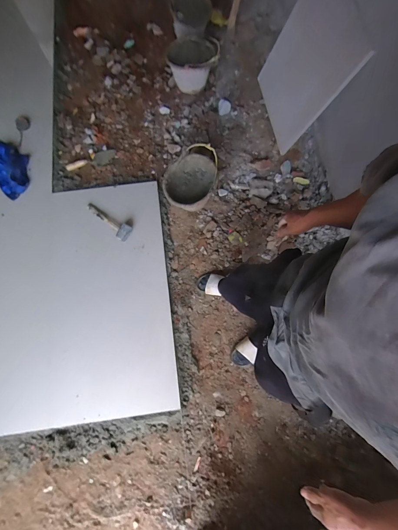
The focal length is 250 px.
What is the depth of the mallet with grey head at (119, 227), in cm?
135.0
